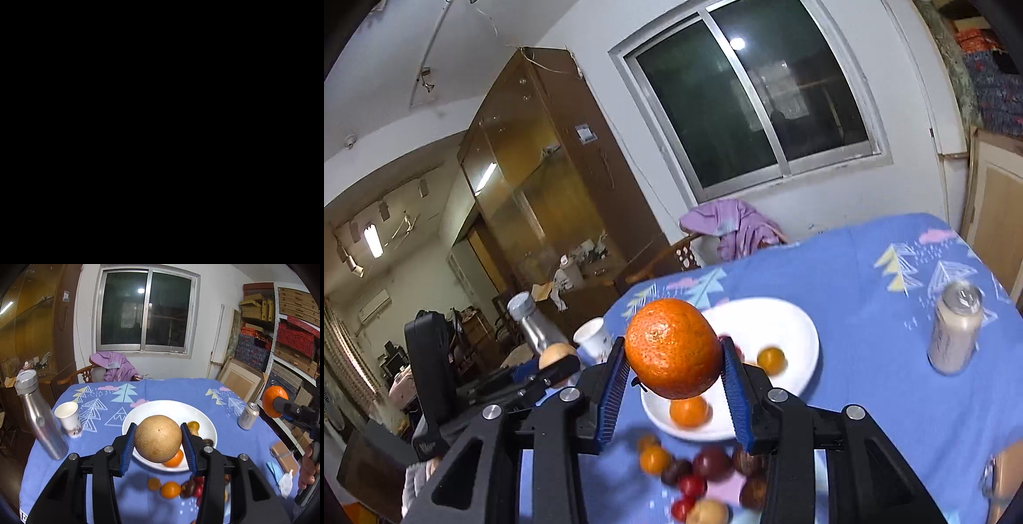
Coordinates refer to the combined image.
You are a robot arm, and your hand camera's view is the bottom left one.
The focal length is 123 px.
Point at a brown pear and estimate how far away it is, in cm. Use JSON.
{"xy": [158, 438], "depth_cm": 10.1}
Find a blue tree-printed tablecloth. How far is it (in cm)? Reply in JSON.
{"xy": [160, 390], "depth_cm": 54.7}
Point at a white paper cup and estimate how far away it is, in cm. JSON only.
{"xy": [69, 419], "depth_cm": 24.3}
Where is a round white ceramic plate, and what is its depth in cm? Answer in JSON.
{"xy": [209, 428], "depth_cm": 33.2}
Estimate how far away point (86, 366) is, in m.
1.224
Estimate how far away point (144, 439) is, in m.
0.103
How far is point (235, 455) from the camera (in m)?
0.275
